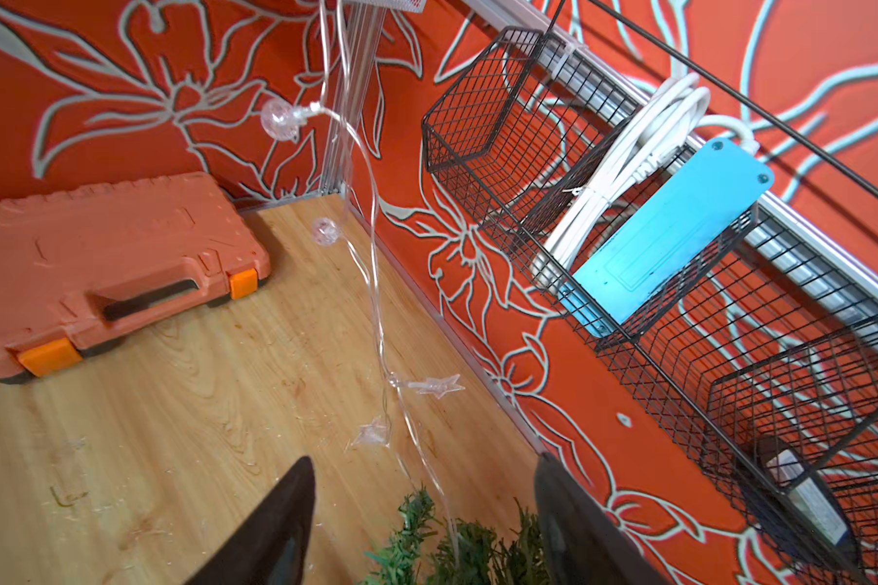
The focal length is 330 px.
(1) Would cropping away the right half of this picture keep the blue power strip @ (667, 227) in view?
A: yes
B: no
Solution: B
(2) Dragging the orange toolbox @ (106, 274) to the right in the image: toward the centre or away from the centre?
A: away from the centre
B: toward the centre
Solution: B
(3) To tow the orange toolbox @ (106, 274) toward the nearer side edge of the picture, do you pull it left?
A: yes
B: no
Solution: A
